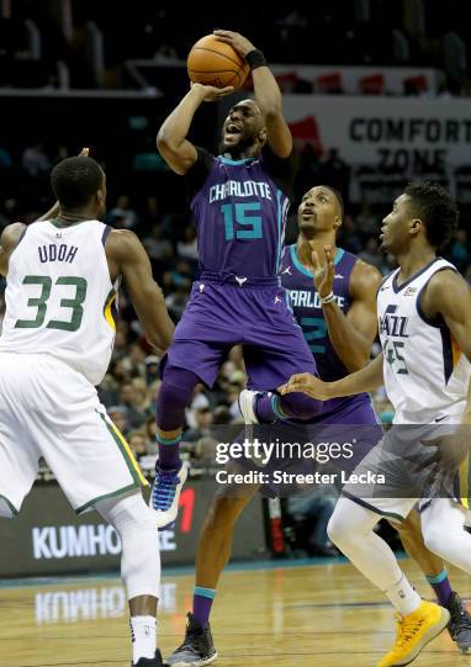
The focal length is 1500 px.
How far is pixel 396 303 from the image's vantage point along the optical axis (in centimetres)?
689

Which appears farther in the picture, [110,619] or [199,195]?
[110,619]

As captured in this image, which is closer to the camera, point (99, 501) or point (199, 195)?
point (99, 501)

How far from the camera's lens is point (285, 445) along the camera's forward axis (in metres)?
8.33

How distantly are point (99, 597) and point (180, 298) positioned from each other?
755 centimetres

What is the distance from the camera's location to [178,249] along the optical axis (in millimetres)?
20881

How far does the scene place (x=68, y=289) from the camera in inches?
243

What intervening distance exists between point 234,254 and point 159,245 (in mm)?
13147

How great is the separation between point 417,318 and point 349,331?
3.67ft

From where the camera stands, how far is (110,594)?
1154cm

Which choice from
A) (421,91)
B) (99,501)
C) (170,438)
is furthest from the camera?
(421,91)

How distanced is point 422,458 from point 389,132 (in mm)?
18988

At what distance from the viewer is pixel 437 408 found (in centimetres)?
682

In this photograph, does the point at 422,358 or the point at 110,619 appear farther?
the point at 110,619

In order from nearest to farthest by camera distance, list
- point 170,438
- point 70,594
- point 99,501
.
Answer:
point 99,501 < point 170,438 < point 70,594

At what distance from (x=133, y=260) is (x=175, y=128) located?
1335 millimetres

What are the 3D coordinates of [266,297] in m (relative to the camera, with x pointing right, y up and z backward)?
(0.16, 0.18, -7.52)

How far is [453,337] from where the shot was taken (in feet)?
22.2

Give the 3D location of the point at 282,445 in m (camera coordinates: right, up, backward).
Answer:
(0.26, -0.62, -8.27)

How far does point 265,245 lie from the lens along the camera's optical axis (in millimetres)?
7492

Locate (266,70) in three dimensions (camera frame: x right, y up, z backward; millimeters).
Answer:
(155, 1292, -7372)

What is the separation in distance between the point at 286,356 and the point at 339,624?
2.28 meters

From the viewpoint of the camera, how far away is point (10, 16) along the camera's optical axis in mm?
23292
